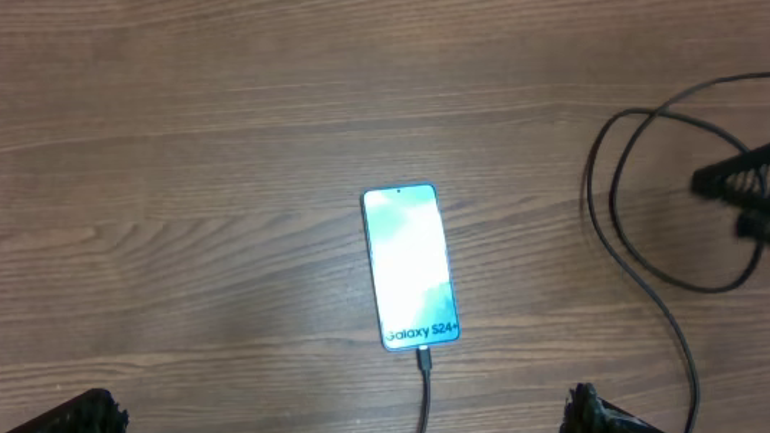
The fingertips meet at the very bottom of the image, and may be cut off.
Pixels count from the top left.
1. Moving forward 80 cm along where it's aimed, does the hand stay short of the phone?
no
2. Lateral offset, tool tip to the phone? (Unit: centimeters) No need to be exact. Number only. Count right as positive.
6
